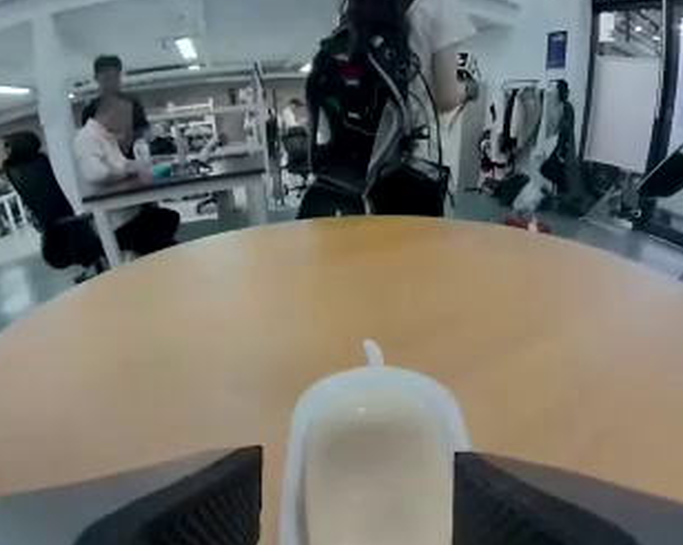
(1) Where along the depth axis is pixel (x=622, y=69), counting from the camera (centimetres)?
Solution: 227.0
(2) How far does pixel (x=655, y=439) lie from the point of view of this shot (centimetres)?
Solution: 15.7
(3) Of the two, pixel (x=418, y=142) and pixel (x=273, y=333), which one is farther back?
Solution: pixel (x=418, y=142)
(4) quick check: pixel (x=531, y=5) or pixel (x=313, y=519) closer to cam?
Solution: pixel (x=313, y=519)
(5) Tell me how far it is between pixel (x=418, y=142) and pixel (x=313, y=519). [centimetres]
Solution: 78.7
